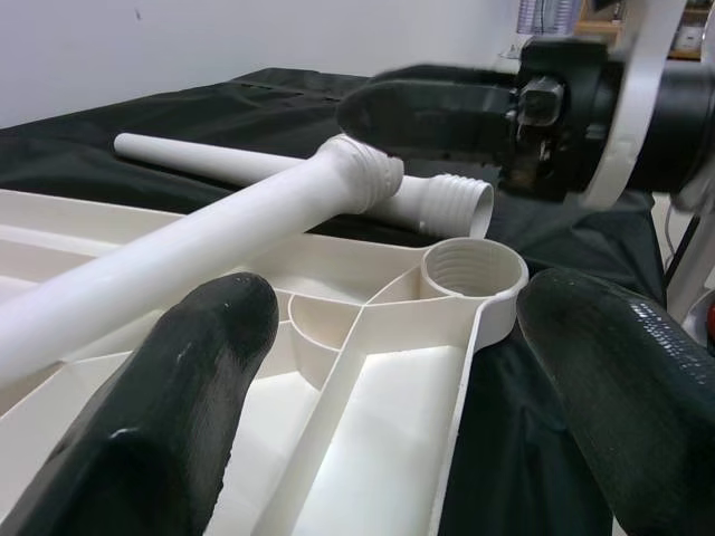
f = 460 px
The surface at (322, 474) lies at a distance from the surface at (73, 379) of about 10.8 cm.
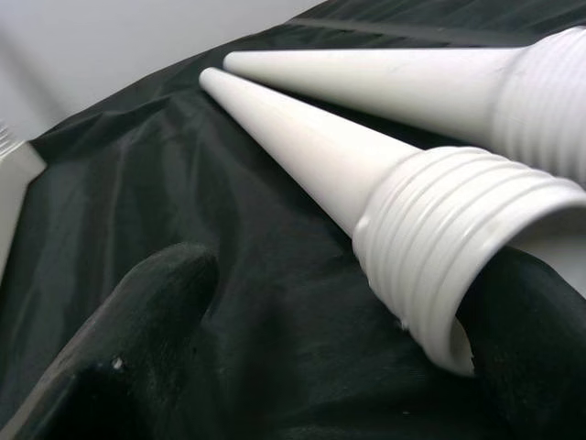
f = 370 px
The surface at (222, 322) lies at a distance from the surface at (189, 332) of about 5.2 cm.
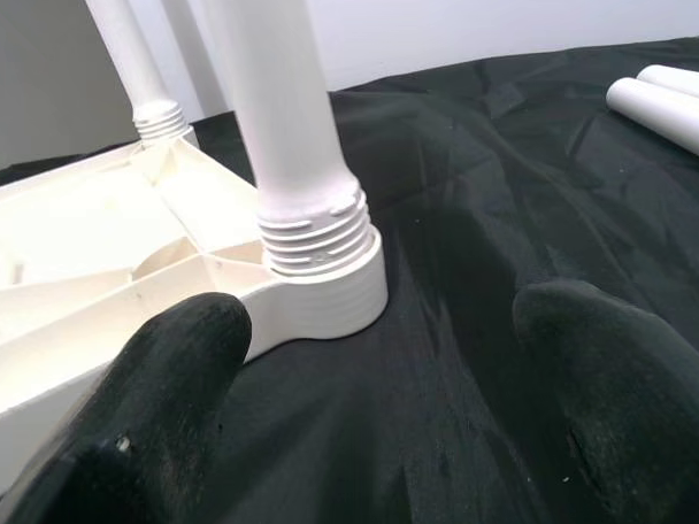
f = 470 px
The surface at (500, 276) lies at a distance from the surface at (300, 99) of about 11.7 cm.
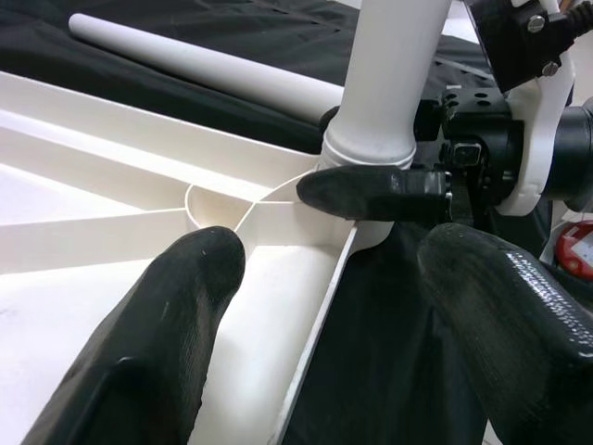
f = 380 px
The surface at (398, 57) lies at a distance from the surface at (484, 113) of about 5.1 cm.
